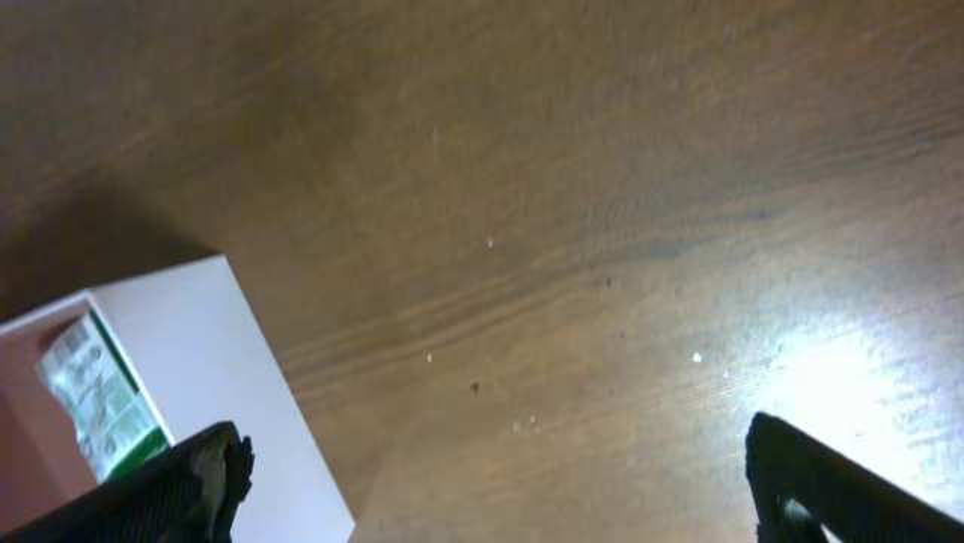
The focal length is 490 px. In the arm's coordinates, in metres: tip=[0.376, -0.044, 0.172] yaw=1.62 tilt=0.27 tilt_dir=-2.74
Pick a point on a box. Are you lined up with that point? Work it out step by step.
Box: pixel (175, 315)
Where the gripper would land: (510, 276)
Offset right in the image ≈ -0.159 m
Offset up in the image ≈ -0.012 m
Image right, in the arm's axes = (cos(yaw), sin(yaw)) = (cos(1.62), sin(1.62)) = (-0.049, 0.999)
Image up, in the arm's axes = (-sin(yaw), cos(yaw)) = (-0.999, -0.049)
Move = offset right × image right + offset up × image up = -0.159 × (-0.049, 0.999) + (-0.012) × (-0.999, -0.049) = (0.020, -0.158) m
New position = tip + move = (0.376, -0.044) + (0.020, -0.158) = (0.396, -0.202) m
Distance to move = √(0.020² + (-0.158)²) = 0.159 m
Lined up (within 0.02 m)? 0.159 ≥ 0.02, so no
